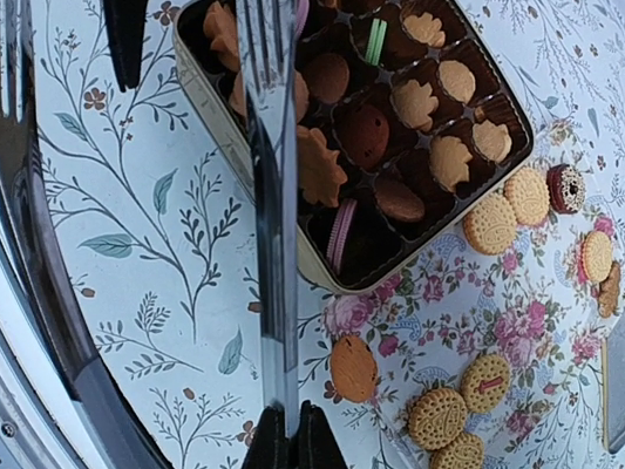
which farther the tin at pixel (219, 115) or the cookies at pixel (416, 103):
the cookies
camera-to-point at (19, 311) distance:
0.197m
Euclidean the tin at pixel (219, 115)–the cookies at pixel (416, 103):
0.119m
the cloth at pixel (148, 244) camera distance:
0.223m
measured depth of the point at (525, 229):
0.299m
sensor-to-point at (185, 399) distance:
0.226m
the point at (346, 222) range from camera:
0.207m
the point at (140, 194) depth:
0.223m
